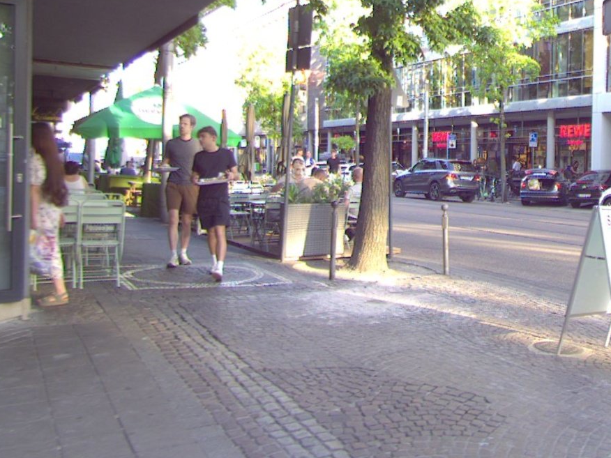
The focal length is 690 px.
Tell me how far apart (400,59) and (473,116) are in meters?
30.7

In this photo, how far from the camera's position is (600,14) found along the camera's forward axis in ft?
21.1

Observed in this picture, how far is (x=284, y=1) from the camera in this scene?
33.0ft

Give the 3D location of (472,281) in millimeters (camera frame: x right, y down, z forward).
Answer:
(1992, 612, 8082)

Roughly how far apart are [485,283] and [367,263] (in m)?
1.90

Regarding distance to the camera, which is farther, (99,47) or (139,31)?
(99,47)

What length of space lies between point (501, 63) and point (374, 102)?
2084 centimetres

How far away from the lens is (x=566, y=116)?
115 feet

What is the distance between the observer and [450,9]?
9165 mm

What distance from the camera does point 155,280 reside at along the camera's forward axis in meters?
7.80

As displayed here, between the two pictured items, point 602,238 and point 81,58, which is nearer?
point 602,238

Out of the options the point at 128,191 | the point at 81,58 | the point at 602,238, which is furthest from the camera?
the point at 128,191

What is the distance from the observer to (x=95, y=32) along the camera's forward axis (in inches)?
533

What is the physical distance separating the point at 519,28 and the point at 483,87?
10.7 feet

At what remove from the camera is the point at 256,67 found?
5561 centimetres

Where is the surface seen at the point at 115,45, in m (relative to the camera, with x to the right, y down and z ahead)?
(-3.83, -3.68, 15.05)

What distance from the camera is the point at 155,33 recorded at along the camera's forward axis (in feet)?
43.1

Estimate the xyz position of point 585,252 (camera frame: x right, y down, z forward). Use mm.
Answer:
(2163, 190, 5073)

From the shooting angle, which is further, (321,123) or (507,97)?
(321,123)

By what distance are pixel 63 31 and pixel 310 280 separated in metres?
8.18

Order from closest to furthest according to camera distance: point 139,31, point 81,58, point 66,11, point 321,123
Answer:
point 66,11
point 139,31
point 81,58
point 321,123

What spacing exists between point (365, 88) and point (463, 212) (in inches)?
407

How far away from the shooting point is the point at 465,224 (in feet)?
50.9
